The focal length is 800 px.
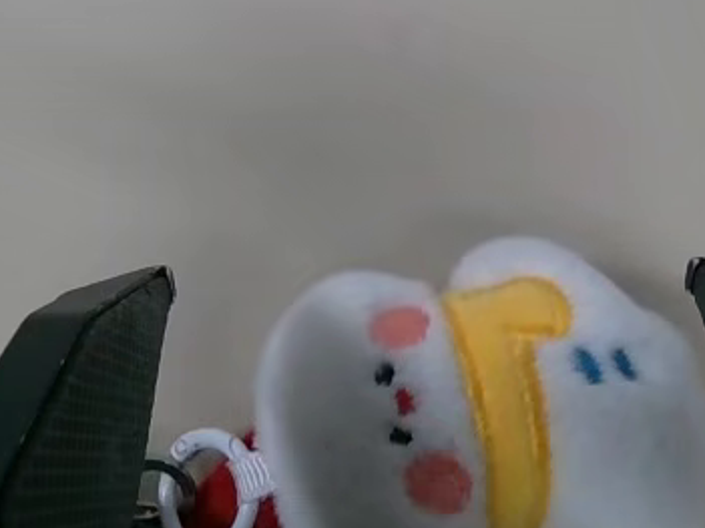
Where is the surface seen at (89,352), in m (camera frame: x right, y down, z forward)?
(-0.025, 0.008, 0.075)

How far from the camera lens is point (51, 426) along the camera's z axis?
0.218ft

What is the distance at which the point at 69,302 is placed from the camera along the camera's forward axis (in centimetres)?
8.4

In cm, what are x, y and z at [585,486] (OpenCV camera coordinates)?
(3.1, 3.0, 10.8)

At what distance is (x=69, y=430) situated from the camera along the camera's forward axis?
7.0 centimetres

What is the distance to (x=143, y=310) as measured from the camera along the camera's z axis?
9.3 cm

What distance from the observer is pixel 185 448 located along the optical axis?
5.41 inches

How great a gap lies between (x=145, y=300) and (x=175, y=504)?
5.4 cm

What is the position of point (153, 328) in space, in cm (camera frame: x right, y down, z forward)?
(-2.4, 0.8, 9.6)

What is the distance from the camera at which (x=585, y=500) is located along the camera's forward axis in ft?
0.353

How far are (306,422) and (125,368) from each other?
1.37 inches

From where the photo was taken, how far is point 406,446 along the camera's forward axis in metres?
0.110

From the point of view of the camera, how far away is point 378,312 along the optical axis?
122mm

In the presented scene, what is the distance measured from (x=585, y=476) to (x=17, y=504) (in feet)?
0.243

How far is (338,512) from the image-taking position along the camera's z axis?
0.358 ft
